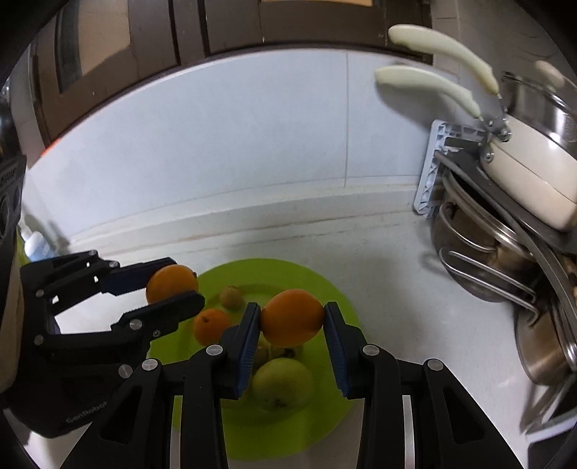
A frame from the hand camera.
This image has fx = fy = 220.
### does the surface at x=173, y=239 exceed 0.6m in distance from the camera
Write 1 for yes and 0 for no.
0

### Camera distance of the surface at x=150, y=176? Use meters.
around 0.262m

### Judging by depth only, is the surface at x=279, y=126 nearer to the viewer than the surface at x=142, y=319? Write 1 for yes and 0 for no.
0

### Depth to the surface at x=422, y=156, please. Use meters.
around 0.285m

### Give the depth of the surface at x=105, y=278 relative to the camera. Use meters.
around 0.104m

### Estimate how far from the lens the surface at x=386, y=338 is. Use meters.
around 0.204m

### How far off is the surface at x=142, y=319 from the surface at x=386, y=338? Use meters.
around 0.216m

